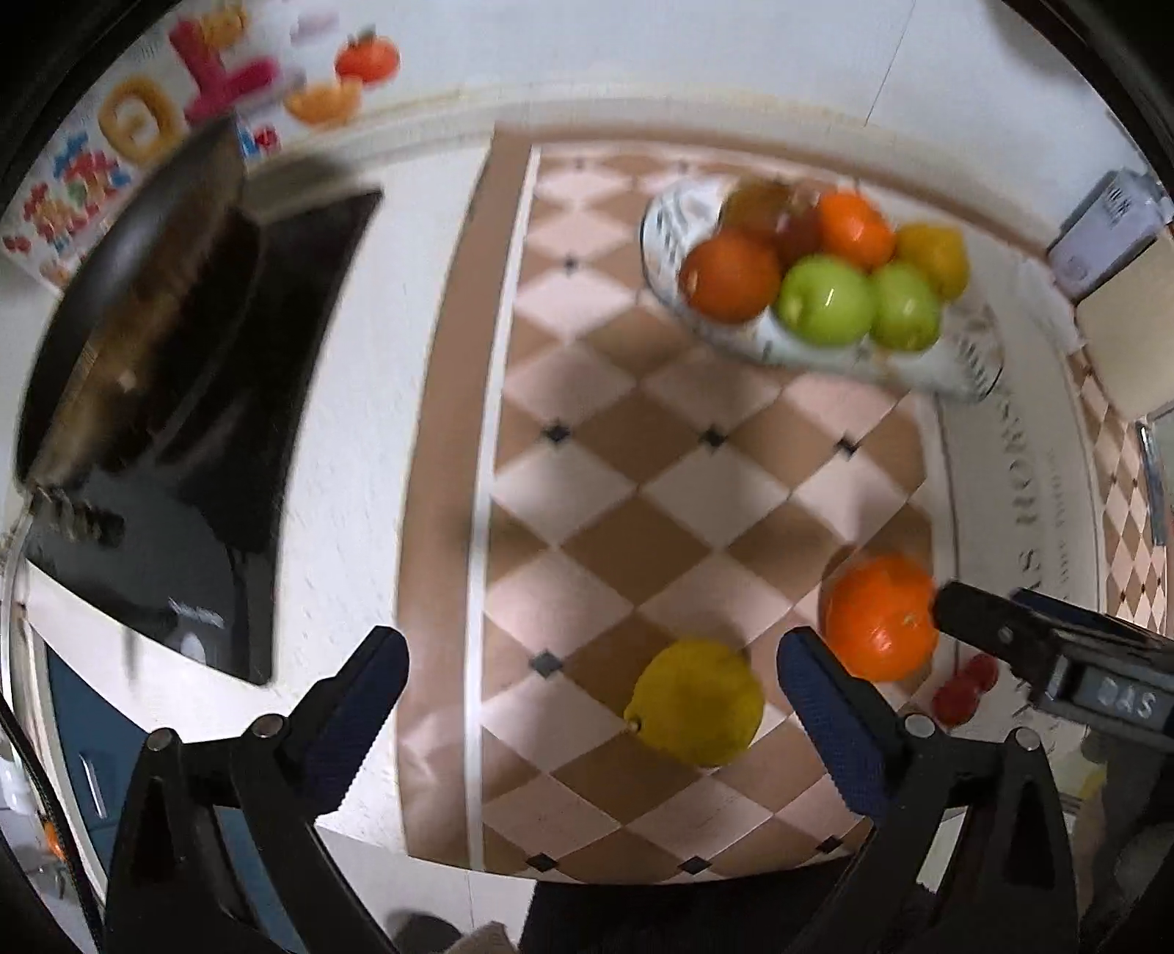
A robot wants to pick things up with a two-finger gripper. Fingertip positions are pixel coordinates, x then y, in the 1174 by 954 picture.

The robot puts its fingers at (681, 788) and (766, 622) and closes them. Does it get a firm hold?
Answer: Yes

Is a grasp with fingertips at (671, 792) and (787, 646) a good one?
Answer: Yes

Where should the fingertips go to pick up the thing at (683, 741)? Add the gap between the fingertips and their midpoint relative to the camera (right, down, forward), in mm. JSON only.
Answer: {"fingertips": [[626, 748], [753, 641]], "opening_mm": 75, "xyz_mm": [46, 90, 185]}

